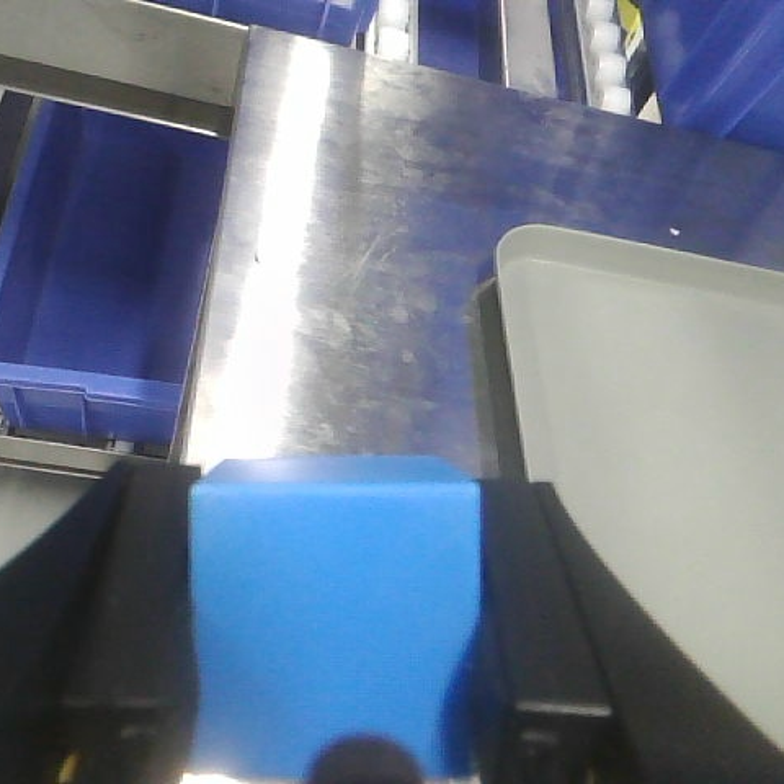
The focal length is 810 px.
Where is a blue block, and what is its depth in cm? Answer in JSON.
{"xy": [330, 564], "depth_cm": 9.2}
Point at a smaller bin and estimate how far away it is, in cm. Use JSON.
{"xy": [93, 286], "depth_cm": 105.5}
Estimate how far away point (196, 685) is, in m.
0.092
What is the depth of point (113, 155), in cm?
121.2
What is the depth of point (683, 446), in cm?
35.7
